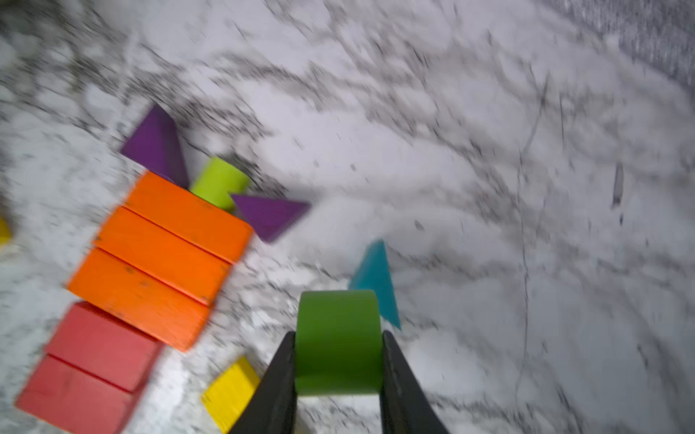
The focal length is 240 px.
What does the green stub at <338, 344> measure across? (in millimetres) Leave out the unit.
30
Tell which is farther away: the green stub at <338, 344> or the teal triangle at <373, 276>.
teal triangle
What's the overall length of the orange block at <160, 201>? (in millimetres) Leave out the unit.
90
